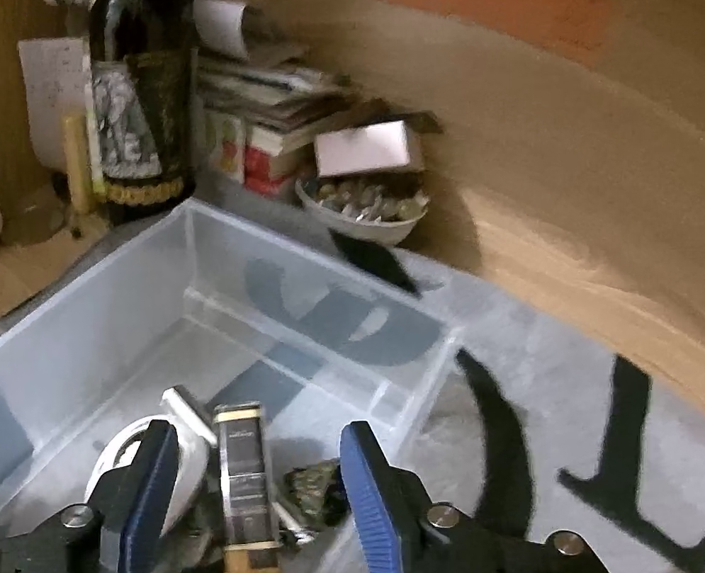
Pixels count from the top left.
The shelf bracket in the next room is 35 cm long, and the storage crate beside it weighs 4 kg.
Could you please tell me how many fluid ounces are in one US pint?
16 fluid ounces
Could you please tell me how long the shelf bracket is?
35 cm
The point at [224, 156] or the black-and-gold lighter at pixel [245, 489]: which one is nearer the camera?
the black-and-gold lighter at pixel [245, 489]
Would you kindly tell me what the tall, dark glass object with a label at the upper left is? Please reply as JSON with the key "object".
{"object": "bottle"}
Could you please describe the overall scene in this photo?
A gripper with two dark, blue-edged fingers is reaching over a clear plastic bin that holds a few small items, including a black-and-gold object and a white ring-shaped one. The bin rests on a grey cloth with large black markings. Behind it are a dark bottle, a stack of papers and boxes, and a small bowl of little round items, next to a wooden surface.
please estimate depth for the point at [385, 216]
333 mm
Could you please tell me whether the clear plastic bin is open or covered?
The clear plastic bin is open at the top.
